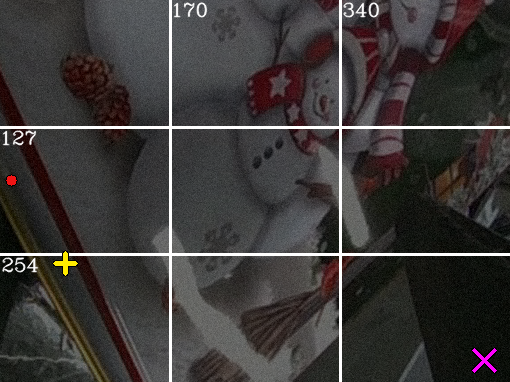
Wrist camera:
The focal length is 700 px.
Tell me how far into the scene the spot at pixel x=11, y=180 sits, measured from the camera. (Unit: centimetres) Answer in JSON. {"answer_cm": 11.3}
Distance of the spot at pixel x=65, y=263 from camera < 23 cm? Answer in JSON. {"answer": true}
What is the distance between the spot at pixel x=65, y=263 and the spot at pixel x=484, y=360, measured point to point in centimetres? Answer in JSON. {"answer_cm": 7.2}
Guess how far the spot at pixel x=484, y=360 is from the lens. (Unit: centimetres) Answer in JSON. {"answer_cm": 11.1}
